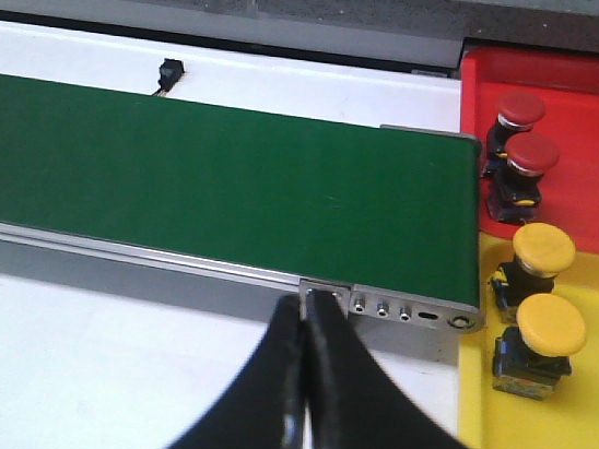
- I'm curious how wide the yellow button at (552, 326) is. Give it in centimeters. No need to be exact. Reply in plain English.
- I'd estimate 4 centimeters.
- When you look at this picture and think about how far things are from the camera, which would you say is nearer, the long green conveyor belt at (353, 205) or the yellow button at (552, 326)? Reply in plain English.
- The yellow button is closer.
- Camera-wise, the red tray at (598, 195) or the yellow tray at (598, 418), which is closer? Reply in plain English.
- The yellow tray is closer.
